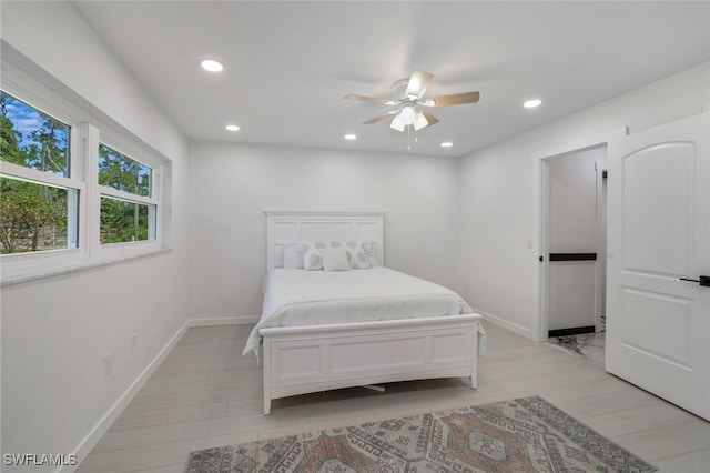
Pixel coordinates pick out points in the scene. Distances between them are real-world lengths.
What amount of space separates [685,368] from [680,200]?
3.89 ft

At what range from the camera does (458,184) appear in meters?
4.91

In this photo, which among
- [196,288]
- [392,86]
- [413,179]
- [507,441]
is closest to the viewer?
[507,441]

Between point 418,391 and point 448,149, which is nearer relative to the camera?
point 418,391

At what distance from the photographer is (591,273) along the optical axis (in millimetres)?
3809

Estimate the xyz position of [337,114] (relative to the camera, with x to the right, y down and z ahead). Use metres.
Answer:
(-0.17, -1.21, 3.04)

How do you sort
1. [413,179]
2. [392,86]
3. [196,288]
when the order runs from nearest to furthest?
[392,86], [196,288], [413,179]

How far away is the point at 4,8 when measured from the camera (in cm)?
116

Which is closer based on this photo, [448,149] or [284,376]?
[284,376]

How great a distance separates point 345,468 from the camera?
1.61 meters

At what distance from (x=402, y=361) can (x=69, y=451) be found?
1964 mm

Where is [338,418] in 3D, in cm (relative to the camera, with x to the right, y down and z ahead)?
(-11, 122, 205)

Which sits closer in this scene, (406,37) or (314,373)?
(406,37)

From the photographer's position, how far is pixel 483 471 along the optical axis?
1599 mm

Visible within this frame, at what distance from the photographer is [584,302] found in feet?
12.4

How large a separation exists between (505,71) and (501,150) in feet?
6.53

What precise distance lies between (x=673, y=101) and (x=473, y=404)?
2.71 metres

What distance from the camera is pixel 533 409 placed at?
2133mm

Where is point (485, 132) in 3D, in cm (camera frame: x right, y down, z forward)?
(157, -125, 366)

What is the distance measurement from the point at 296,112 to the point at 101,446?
287 centimetres

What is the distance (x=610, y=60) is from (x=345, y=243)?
3.06 m

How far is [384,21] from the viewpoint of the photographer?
169 centimetres

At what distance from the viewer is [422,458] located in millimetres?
1683
